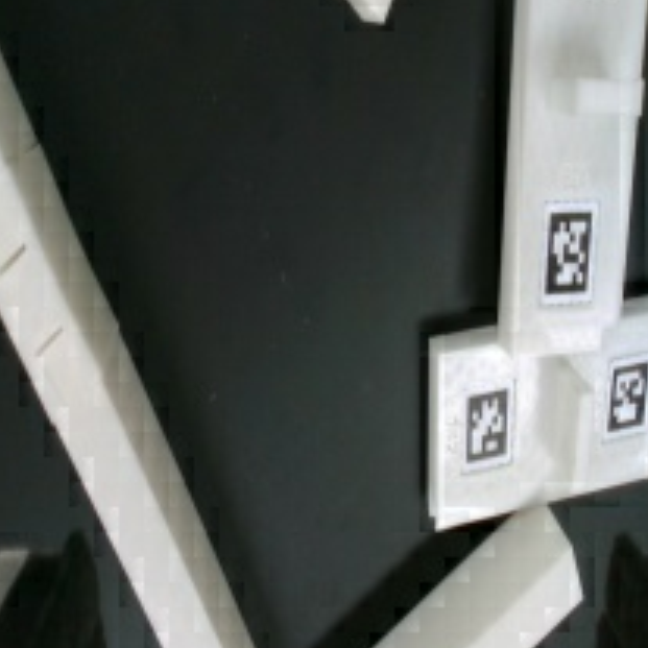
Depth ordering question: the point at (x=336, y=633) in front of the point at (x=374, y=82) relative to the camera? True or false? false
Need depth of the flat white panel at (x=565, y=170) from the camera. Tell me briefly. Estimated at 21.1 cm.
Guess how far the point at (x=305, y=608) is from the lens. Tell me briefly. Around 25.8 cm.
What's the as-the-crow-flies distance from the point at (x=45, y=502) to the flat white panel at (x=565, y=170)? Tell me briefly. 24.2 cm
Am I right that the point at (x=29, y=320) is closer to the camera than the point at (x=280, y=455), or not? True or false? true
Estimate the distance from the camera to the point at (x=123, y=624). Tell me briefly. Depth: 24.1 cm.
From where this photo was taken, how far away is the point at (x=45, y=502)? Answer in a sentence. I'd say 22.3 cm.
